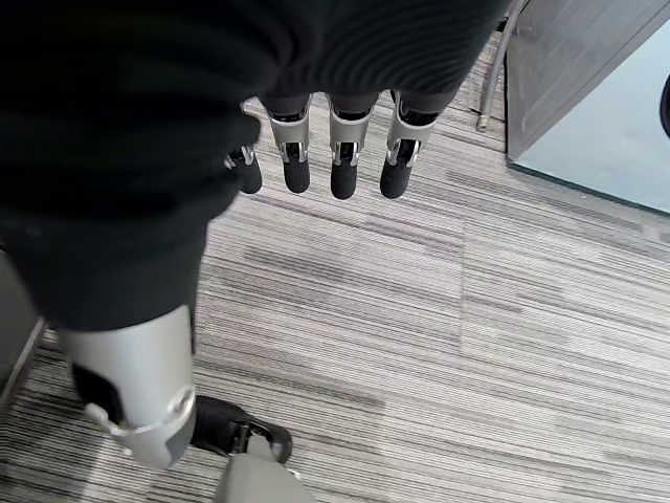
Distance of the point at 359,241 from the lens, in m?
0.660 m.
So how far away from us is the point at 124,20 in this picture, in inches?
3.0 in.
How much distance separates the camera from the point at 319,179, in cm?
70.5 cm.
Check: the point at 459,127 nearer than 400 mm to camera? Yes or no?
No.
